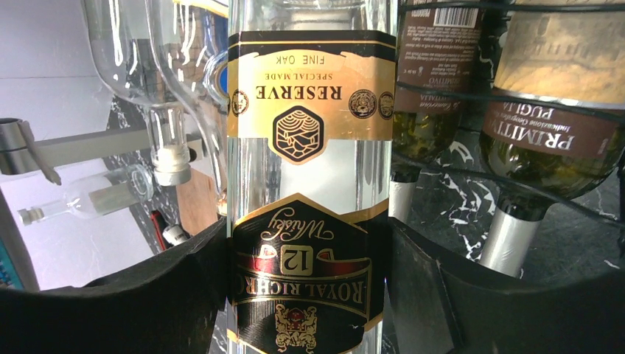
[request] With the camera turning leftward, would whatever is at the centre of the current view leave the shot later or earlier than the wine bottle @ (550, 147)?
[reply] Later
[request] Compared with the whisky bottle @ (311, 53), does the wine bottle @ (550, 147) need the focus ring turned more toward minimum focus?
[reply] No
[request] If pixels are streamed from the bottom row upward, does the whisky bottle @ (311, 53) arrive before the wine bottle @ (550, 147)?
[reply] No
[request] Suppose a sound pulse were emitted from the camera. Which would it hit later, the whisky bottle @ (311, 53) or the wine bottle @ (550, 147)?
[reply] The wine bottle
[request] In a copy of this image mirrored top-to-bottom, is the wine bottle @ (550, 147) to the right or left of the whisky bottle @ (311, 53)?
[reply] Right
[request] Scanning this photo from bottom to top, which do you reach first, the wine bottle @ (550, 147) or the whisky bottle @ (311, 53)?
[reply] The wine bottle
